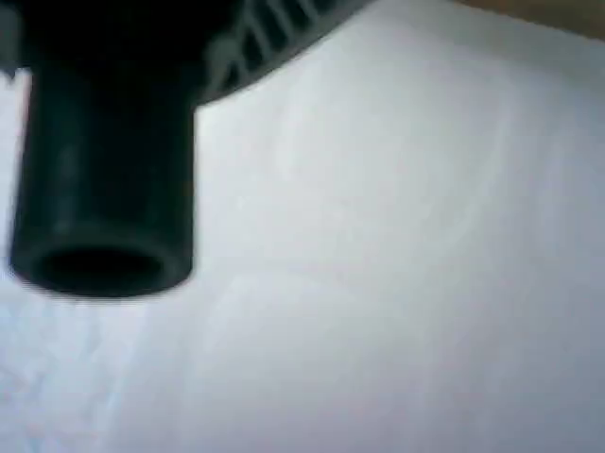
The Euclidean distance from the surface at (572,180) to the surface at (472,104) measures 0.075 m.
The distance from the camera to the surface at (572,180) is 0.247 m.
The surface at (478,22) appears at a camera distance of 0.232 m.
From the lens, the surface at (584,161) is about 0.246 m away.
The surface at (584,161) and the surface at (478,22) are 0.100 m apart.
